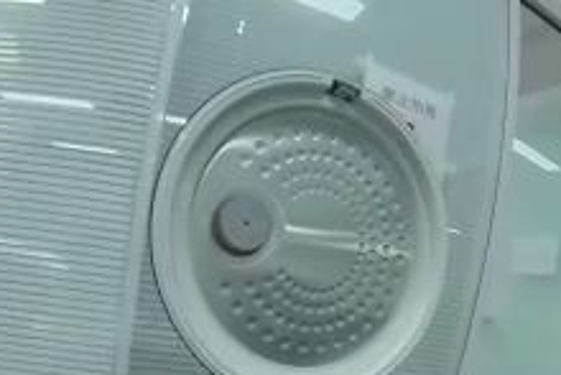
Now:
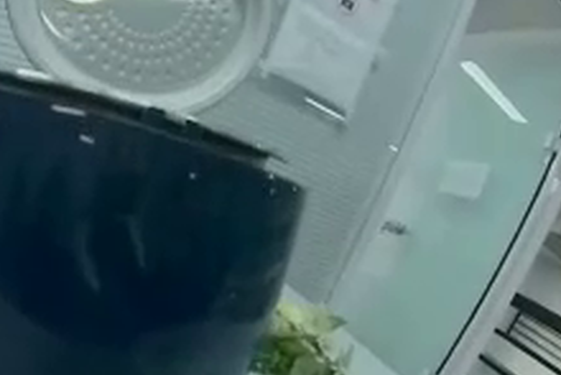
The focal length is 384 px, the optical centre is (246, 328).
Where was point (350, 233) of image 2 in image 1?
[456, 341]
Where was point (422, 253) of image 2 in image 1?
[511, 341]
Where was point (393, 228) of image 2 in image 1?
[475, 320]
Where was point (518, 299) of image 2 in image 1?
out of view
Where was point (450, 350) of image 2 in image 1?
out of view
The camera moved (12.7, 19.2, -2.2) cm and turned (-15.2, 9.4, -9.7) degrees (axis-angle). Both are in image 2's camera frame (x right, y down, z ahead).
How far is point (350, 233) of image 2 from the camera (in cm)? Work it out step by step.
Match in image 1: (456, 341)
Lens distortion: too large to triangulate
Depth by eye ≈ 133.2 cm
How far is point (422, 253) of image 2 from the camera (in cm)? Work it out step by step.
Match in image 1: (511, 341)
Lens distortion: too large to triangulate
Depth by eye ≈ 205.0 cm
